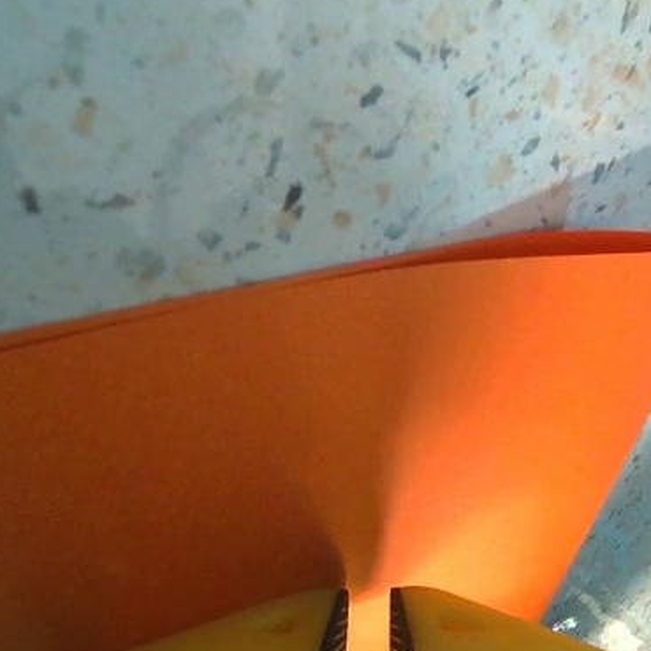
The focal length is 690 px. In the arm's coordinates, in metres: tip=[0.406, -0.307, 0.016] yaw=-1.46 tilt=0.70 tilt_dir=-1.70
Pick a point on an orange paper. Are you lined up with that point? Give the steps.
Orange paper: at (29, 504)
Spot straight below the gripper: (353, 606)
Offset right in the picture ≈ -0.032 m
Offset up in the picture ≈ 0.042 m
Picture right, in the arm's axes = (cos(yaw), sin(yaw)) = (cos(-1.46), sin(-1.46)) = (0.111, -0.994)
Picture up, in the arm's axes = (-sin(yaw), cos(yaw)) = (0.994, 0.111)
Move = offset right · picture right + offset up · picture up = -0.032 · (0.111, -0.994) + 0.042 · (0.994, 0.111) = (0.038, 0.036) m
New position = tip + move = (0.406, -0.307) + (0.038, 0.036) = (0.444, -0.271) m
Distance to move = √(0.038² + 0.036²) = 0.052 m
Lined up (within 0.02 m)? 0.052 ≥ 0.02, so no
